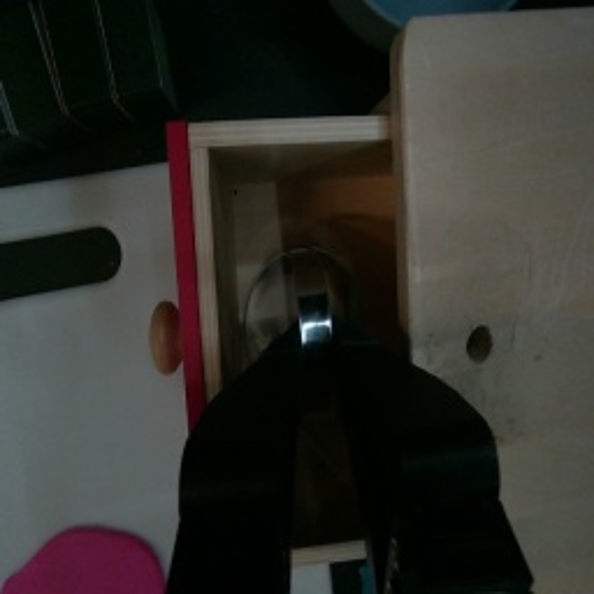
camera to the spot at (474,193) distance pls I'd say 11.6 cm.
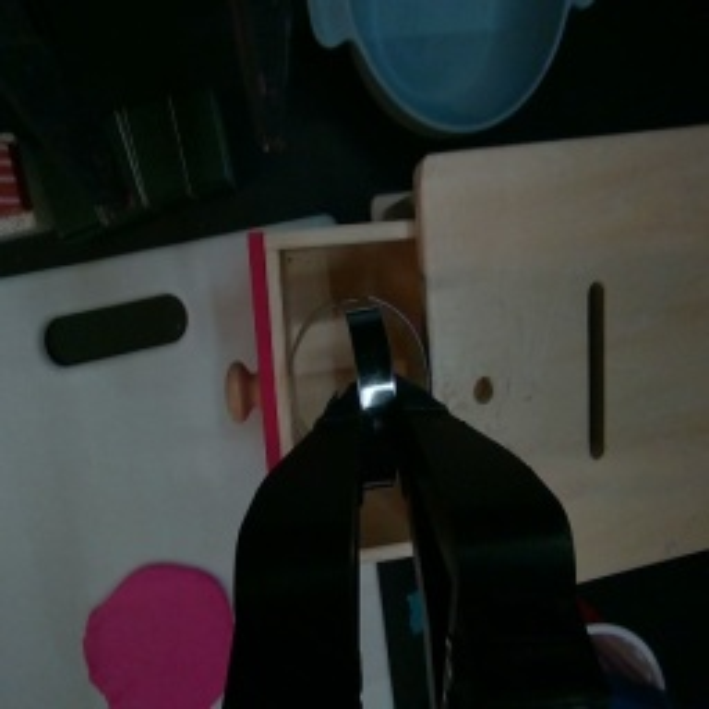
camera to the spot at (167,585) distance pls I'd say 29.3 cm.
